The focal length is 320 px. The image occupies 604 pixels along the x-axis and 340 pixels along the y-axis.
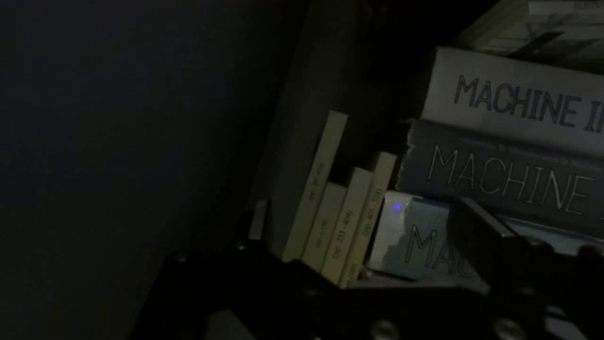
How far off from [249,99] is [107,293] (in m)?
0.147

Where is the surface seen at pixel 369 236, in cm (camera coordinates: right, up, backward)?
(3.7, -3.4, -16.5)

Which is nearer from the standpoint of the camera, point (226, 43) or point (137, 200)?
point (137, 200)

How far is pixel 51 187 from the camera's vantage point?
0.082 metres

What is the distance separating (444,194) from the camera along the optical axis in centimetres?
16.3

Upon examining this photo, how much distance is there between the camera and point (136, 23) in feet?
0.307

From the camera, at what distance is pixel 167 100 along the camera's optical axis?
12.3 centimetres

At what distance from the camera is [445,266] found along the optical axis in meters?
0.160

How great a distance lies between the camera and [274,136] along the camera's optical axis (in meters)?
0.333

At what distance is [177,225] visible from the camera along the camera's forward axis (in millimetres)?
168

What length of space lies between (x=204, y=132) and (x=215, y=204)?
7.3cm

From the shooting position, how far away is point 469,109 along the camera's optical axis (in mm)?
165

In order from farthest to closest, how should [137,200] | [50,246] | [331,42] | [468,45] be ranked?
[331,42]
[468,45]
[137,200]
[50,246]

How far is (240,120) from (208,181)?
52mm

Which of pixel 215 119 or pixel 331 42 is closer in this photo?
pixel 215 119

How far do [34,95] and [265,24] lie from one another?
0.539 feet

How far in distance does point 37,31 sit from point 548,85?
0.204 m

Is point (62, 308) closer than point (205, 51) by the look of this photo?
Yes

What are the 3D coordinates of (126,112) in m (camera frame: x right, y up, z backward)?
(-0.053, 0.018, -0.101)

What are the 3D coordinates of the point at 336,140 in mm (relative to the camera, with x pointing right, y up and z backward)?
(20, 15, -167)

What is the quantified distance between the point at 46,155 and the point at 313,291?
0.074 meters

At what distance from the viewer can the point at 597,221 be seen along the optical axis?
157mm

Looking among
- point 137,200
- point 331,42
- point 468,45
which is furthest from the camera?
point 331,42
